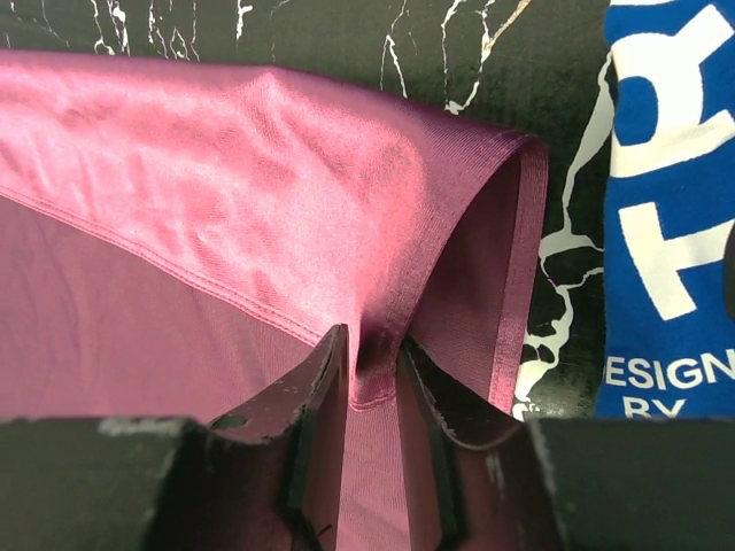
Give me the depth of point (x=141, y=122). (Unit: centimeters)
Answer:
about 19.1 cm
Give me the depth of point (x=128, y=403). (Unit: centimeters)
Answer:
about 25.9 cm
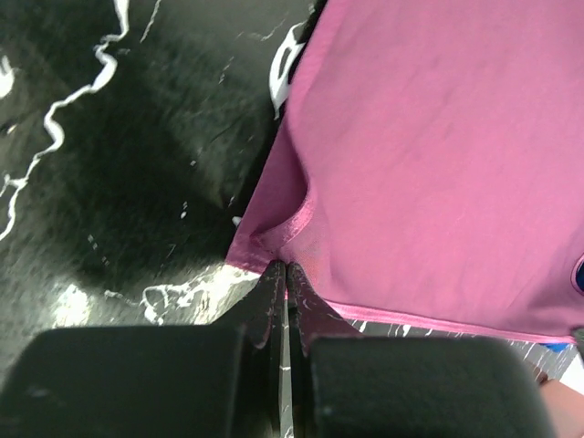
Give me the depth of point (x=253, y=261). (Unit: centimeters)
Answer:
about 15.0 cm
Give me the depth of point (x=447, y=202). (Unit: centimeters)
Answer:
about 21.9 cm
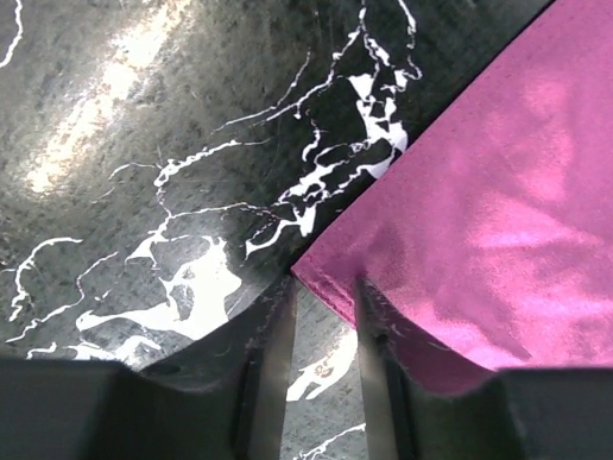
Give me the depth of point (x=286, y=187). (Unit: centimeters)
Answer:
about 13.7 cm
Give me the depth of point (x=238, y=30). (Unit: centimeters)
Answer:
about 11.9 cm
